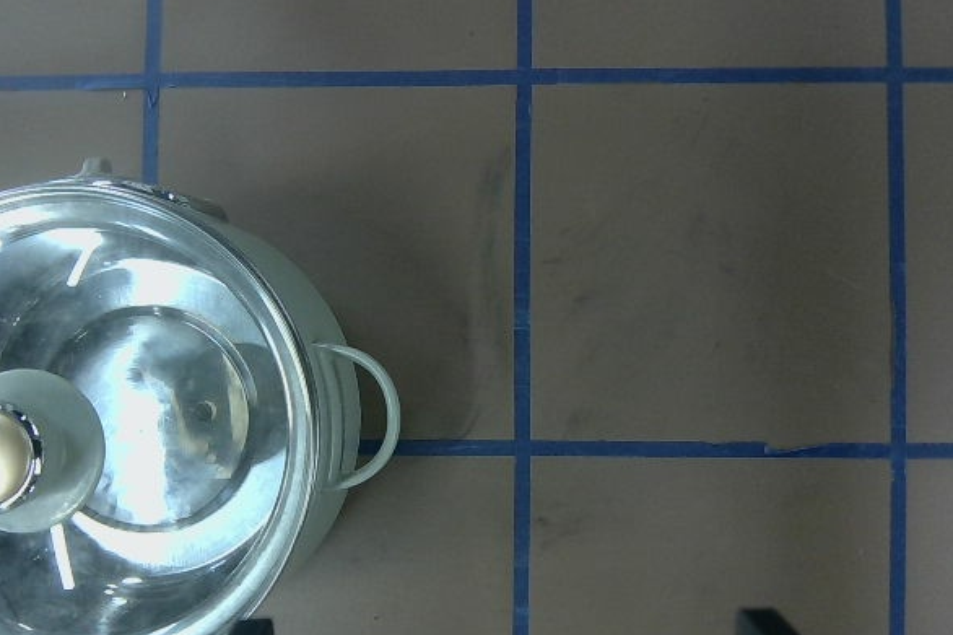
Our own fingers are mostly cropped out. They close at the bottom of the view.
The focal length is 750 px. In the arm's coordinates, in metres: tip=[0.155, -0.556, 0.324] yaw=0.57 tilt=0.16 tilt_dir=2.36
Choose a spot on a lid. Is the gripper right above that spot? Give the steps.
Lid: at (90, 279)
Going straight down, the gripper lands at: (482, 476)
Offset right in the picture ≈ -0.222 m
Offset up in the picture ≈ 0.121 m
Picture right, in the arm's axes = (cos(yaw), sin(yaw)) = (cos(0.57), sin(0.57)) = (0.842, 0.540)
Picture up, in the arm's axes = (-sin(yaw), cos(yaw)) = (-0.540, 0.842)
Move = offset right × picture right + offset up × picture up = -0.222 × (0.842, 0.540) + 0.121 × (-0.540, 0.842) = (-0.252, -0.018) m
New position = tip + move = (0.155, -0.556) + (-0.252, -0.018) = (-0.097, -0.574) m
Distance to move = √((-0.252)² + (-0.018)²) = 0.253 m
Lined up (within 0.02 m)? 0.253 ≥ 0.02, so no
